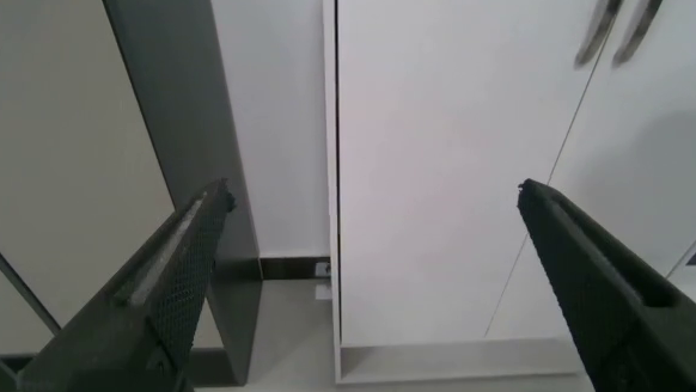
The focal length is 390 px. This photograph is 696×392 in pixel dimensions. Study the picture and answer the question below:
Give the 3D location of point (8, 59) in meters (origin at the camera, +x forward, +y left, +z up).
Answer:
(0.313, 0.272, 0.110)

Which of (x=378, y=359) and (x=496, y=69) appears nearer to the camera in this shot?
(x=496, y=69)

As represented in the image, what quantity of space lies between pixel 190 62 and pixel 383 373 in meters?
0.548

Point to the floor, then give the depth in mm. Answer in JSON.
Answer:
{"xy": [286, 332], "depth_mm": 714}

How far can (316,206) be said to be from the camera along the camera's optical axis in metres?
0.713

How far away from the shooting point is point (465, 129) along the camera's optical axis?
14.33 inches

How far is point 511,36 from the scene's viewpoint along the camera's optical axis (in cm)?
32.1

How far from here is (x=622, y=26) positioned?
332 millimetres

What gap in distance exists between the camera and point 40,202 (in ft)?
1.300

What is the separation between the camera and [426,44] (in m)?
0.319

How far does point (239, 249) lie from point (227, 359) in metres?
0.169

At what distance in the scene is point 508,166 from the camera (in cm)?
39.3

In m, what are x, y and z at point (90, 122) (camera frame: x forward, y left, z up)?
(0.347, 0.229, 0.066)

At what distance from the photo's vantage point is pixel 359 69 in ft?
1.070

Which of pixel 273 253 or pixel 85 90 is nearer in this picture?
pixel 85 90

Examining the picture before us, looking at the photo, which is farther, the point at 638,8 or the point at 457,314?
the point at 457,314

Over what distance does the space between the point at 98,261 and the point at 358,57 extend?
37.5 cm

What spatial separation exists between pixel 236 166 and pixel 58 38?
33.0 centimetres
